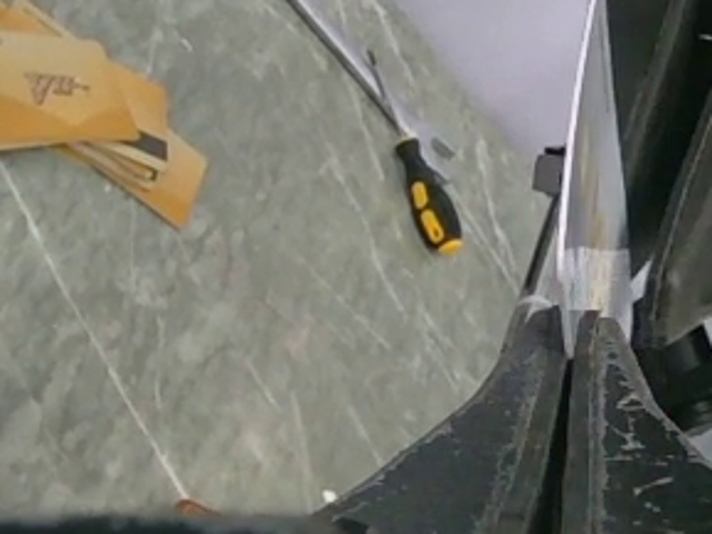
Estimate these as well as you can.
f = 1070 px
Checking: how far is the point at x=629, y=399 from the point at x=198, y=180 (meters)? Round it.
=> Taking depth into account, the point at x=629, y=399 and the point at x=198, y=180 are 0.49 meters apart.
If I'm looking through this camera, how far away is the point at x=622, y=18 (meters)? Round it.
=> Judging by eye, the point at x=622, y=18 is 0.20 meters from the camera.
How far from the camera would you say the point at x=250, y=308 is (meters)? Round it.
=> The depth of the point at x=250, y=308 is 0.57 meters.
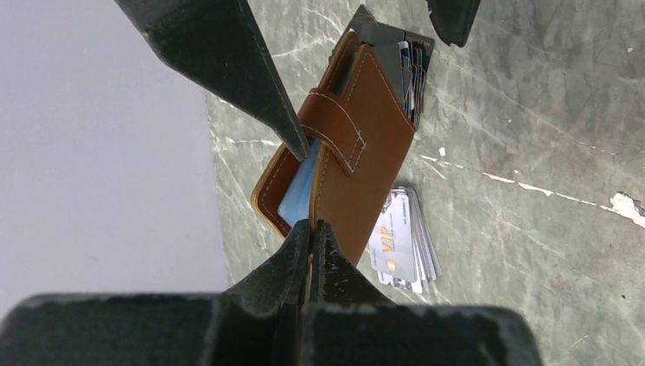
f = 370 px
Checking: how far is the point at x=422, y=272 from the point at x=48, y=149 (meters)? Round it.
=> Taking depth into account, the point at x=422, y=272 and the point at x=48, y=149 are 0.51 meters apart.
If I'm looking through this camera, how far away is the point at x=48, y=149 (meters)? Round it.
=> Judging by eye, the point at x=48, y=149 is 0.51 meters from the camera.
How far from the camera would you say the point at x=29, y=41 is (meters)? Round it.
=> The depth of the point at x=29, y=41 is 0.46 meters.
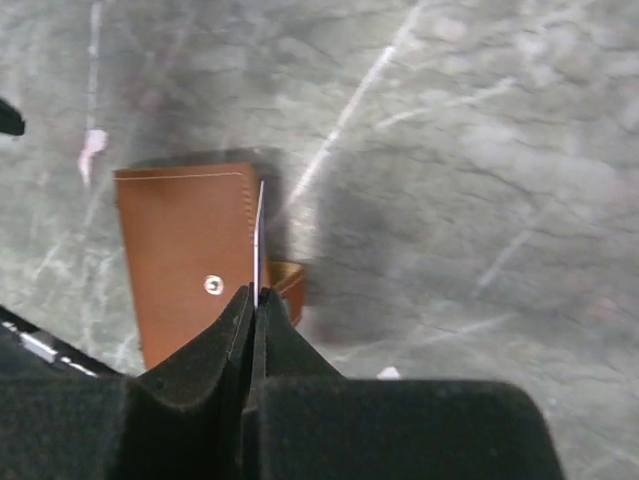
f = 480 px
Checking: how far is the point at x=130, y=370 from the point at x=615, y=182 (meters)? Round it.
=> Taking depth into account, the point at x=130, y=370 and the point at x=615, y=182 are 0.24 meters apart.
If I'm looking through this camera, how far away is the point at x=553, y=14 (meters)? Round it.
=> Judging by eye, the point at x=553, y=14 is 0.15 meters from the camera.
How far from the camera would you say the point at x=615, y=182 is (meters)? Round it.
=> The depth of the point at x=615, y=182 is 0.15 meters.
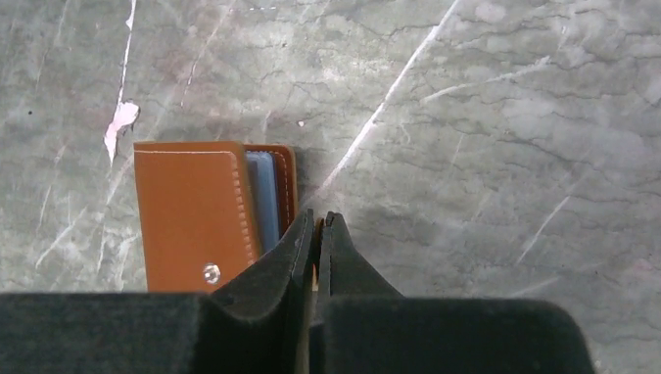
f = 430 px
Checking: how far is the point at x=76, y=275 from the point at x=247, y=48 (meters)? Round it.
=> Taking depth into account, the point at x=76, y=275 and the point at x=247, y=48 are 0.15 meters apart.
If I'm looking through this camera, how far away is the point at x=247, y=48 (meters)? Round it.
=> Judging by eye, the point at x=247, y=48 is 0.18 meters from the camera.
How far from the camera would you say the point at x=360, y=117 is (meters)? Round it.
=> The depth of the point at x=360, y=117 is 0.17 meters.
